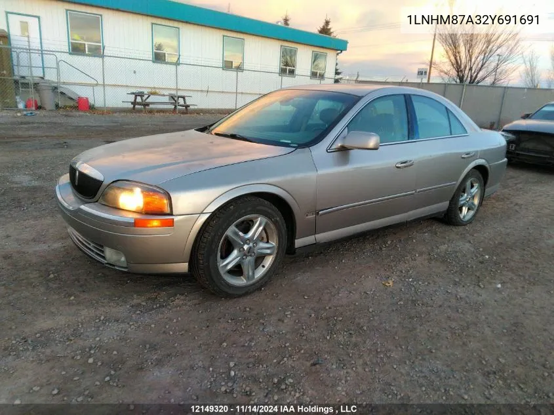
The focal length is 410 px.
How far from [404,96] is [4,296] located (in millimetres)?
3835

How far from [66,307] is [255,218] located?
1425 mm

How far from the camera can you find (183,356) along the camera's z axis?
242 centimetres

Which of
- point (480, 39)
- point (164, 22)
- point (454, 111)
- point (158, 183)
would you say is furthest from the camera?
point (480, 39)

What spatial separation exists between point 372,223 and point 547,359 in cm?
170

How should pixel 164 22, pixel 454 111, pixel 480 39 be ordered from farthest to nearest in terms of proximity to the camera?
pixel 480 39, pixel 164 22, pixel 454 111

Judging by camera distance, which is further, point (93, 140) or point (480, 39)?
point (480, 39)

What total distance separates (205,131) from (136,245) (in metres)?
1.82

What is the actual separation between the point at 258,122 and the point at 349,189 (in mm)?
1130

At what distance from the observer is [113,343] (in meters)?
2.49

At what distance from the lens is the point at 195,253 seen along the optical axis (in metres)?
2.82

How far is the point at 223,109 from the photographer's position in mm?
20438

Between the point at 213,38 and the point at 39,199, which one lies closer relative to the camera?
the point at 39,199

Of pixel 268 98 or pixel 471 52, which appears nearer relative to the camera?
pixel 268 98

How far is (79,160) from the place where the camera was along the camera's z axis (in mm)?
3297

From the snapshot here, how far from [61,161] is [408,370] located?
6.53 metres

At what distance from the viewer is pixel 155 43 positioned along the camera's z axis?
17.7m

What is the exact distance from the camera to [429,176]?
13.7 feet

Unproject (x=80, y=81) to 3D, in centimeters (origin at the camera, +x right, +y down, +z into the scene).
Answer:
(-750, -482, 1587)

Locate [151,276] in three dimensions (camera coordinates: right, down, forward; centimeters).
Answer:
(-92, 51, 304)

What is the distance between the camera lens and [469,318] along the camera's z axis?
2.98 m

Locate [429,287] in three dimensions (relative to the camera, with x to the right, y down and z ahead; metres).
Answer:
(1.25, 0.66, 3.42)

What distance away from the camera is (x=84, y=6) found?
15.4 metres
